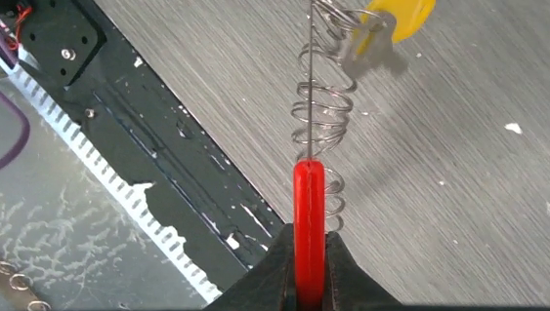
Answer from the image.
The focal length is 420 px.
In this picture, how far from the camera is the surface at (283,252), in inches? 4.4 inches.
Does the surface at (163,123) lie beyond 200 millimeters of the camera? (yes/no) Yes.
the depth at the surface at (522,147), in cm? 27.9 centimeters.
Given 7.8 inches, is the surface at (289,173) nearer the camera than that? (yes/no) No.
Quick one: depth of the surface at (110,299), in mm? 473 millimeters.
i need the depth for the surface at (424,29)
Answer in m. 0.285 meters.
